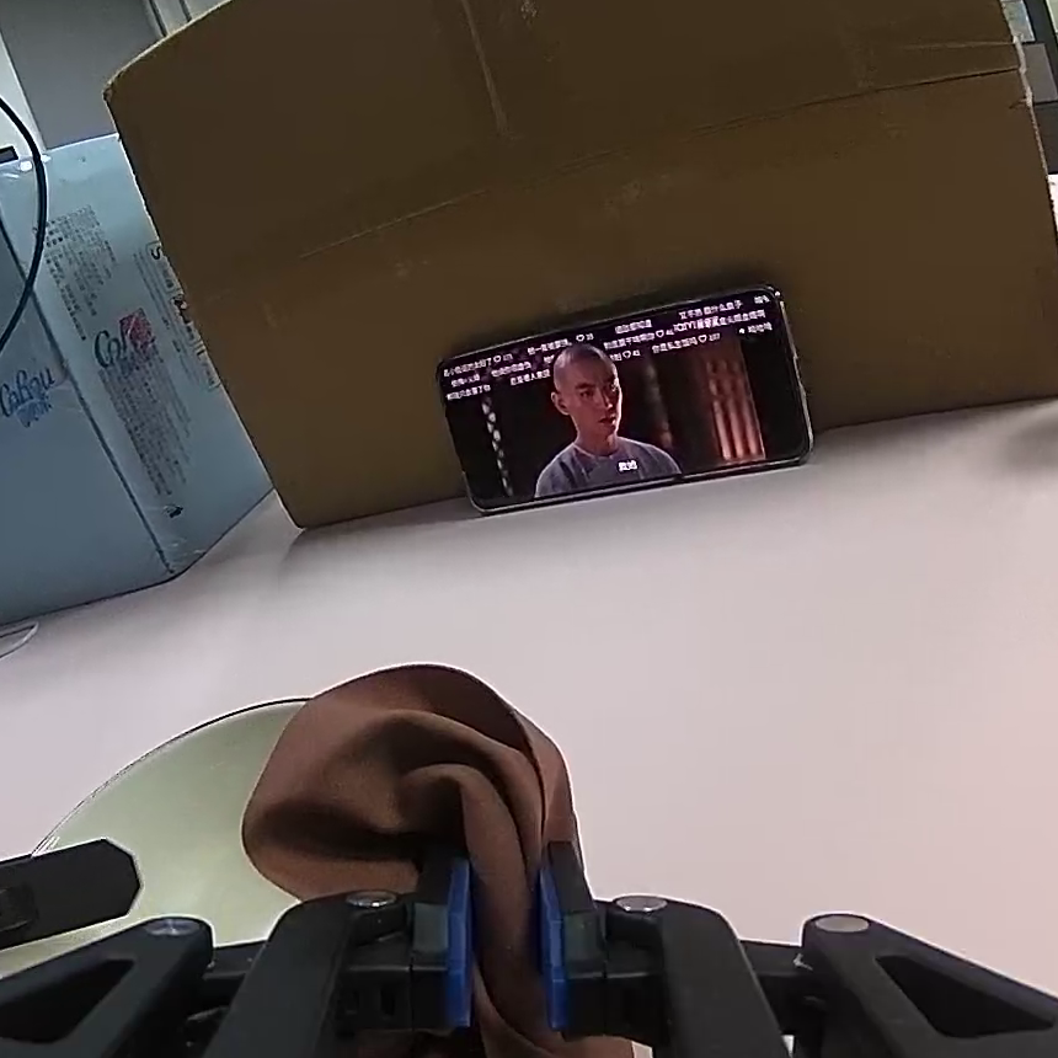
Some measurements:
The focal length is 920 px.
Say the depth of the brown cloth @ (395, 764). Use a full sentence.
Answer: Looking through the camera, the brown cloth @ (395, 764) is about 13.0 cm away.
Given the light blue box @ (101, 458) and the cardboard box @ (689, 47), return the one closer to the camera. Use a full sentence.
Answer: The nearer to the camera, of the light blue box @ (101, 458) and the cardboard box @ (689, 47), is the cardboard box.
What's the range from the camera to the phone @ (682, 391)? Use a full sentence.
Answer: From the viewpoint of this photo, the phone @ (682, 391) is 39.4 cm away.
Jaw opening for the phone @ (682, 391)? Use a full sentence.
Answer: The phone @ (682, 391) is approximately 8.0 cm in width.
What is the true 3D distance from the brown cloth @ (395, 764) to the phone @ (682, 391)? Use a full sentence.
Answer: Taking depth into account, the brown cloth @ (395, 764) and the phone @ (682, 391) are 30.8 cm apart.
